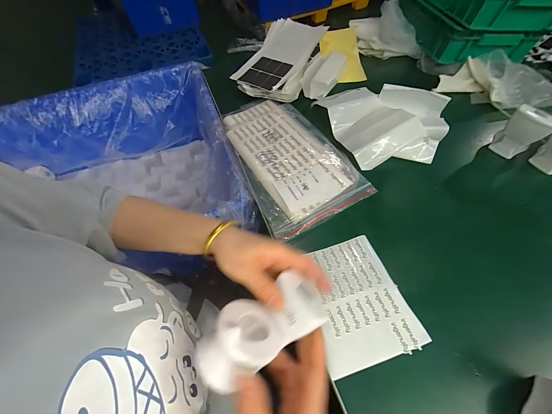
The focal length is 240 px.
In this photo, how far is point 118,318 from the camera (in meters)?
0.213

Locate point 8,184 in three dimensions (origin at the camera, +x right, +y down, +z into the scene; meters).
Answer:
(-0.244, -0.020, 0.220)

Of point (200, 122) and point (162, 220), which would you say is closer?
point (162, 220)

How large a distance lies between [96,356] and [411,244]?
432mm

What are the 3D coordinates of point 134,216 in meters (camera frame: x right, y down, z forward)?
(-0.201, 0.014, 0.342)

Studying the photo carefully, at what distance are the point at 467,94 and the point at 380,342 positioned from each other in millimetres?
590

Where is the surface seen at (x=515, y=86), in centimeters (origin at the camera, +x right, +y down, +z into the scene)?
(52.8, -26.6, 53.2)

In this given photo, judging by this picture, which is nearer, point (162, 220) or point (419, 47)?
point (162, 220)

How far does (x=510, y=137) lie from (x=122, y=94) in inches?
37.02

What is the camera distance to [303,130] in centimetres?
51.6

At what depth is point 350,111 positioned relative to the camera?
51.2 cm

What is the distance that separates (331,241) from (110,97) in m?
0.747

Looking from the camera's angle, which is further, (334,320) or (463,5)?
(463,5)

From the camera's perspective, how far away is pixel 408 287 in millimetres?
389

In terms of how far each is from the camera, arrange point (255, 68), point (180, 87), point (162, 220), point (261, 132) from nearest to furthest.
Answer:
point (162, 220), point (261, 132), point (255, 68), point (180, 87)

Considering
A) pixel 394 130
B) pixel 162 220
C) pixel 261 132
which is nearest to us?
pixel 162 220

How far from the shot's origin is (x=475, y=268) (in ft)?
1.259

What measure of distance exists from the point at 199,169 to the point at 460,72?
0.775 meters

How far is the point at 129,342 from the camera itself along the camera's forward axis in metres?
0.210

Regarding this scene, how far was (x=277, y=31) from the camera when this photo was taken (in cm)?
65.9

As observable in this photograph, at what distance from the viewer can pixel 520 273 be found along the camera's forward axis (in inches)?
14.59

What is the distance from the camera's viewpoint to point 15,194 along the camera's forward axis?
0.722 feet

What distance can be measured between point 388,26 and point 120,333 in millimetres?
825
